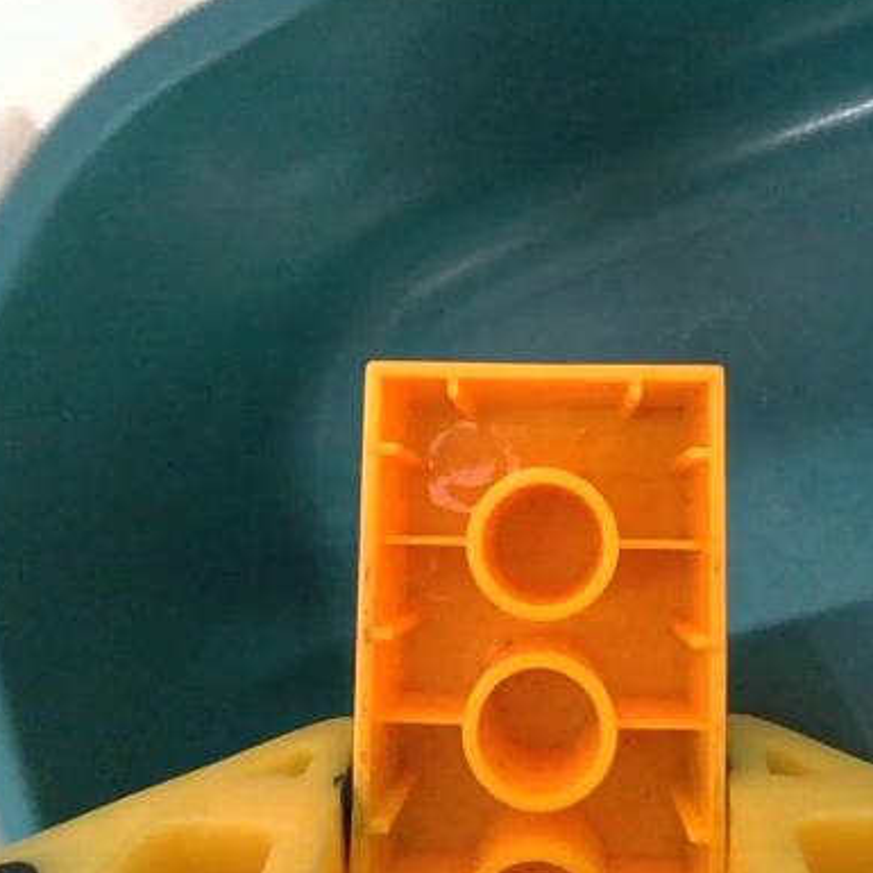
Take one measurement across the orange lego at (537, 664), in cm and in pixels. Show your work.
Real size ≈ 3.2 cm
Edge pixels: (359, 664), (724, 664)
Apparent size = 724 - 359 = 365 px
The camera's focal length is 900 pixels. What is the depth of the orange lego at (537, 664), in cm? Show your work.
Depth = focal length × real size / apparent size = 900 × 3.2 / 365 = 7.9 cm
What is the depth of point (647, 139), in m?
0.121
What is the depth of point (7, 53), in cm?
16.8
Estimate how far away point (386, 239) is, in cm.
12.3
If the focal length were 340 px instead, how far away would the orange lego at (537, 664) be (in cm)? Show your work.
Depth = focal length × real size / apparent size = 340 × 3.2 / 365 = 3.0 cm
